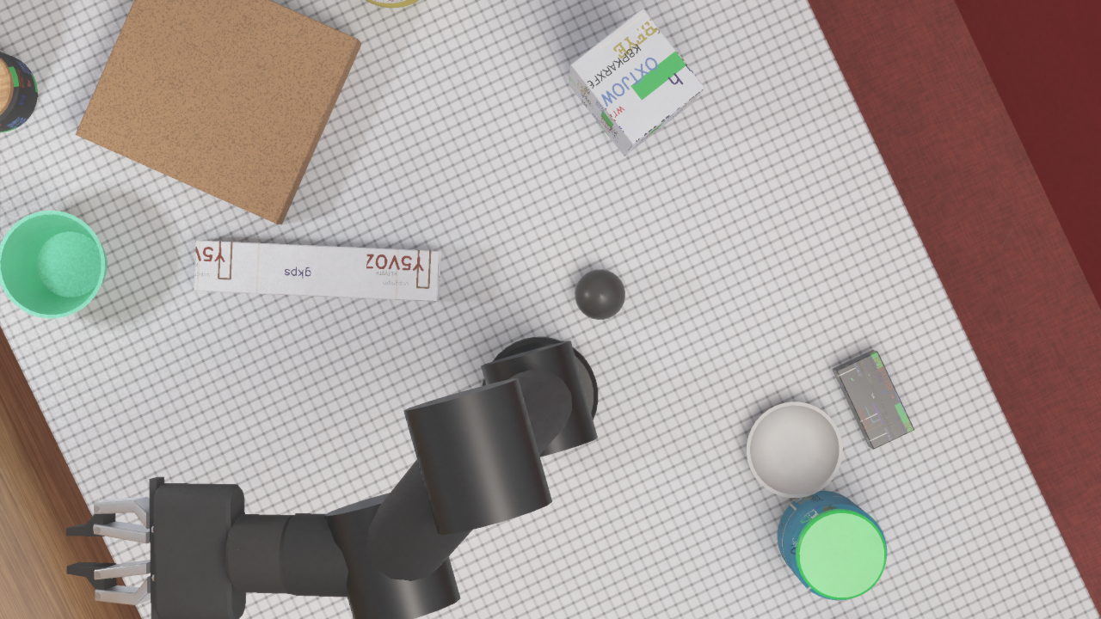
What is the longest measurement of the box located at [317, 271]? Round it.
0.2 m.
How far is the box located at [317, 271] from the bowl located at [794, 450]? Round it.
0.4 m.
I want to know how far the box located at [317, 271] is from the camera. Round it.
2.0 m.
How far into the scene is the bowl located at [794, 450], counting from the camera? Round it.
2.0 m.
